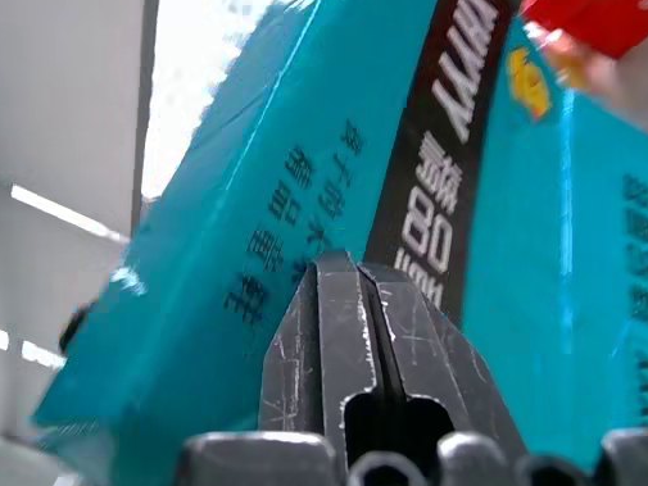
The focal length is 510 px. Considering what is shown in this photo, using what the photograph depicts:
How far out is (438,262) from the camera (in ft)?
0.454

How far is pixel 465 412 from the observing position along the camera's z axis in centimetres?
6.0

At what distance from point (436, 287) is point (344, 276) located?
0.180 ft

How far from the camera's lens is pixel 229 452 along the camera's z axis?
1.85 inches

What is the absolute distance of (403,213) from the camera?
13.4 centimetres

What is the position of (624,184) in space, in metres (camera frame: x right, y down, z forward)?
(0.134, -0.026, 0.226)

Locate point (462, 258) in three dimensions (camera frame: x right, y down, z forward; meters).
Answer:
(0.040, 0.004, 0.145)

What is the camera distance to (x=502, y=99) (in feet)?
0.603

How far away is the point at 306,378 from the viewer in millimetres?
65

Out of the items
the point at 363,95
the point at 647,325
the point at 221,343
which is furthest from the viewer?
the point at 647,325

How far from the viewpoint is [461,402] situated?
0.061 meters

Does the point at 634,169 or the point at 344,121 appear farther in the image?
the point at 634,169

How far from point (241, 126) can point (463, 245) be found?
7.2cm

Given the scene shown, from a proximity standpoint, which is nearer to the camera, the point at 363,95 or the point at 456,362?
the point at 456,362

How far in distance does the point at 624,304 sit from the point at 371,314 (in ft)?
0.500

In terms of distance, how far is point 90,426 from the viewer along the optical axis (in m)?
0.088

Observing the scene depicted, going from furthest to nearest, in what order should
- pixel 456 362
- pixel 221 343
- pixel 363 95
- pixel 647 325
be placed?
1. pixel 647 325
2. pixel 363 95
3. pixel 221 343
4. pixel 456 362

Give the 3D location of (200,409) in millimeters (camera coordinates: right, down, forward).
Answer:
(-22, 29, 89)

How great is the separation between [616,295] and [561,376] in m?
0.050

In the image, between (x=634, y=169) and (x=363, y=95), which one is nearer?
(x=363, y=95)

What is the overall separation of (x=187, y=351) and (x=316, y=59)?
0.075 m

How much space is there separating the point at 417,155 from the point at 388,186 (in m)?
0.017

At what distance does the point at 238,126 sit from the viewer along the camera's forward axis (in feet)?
0.385
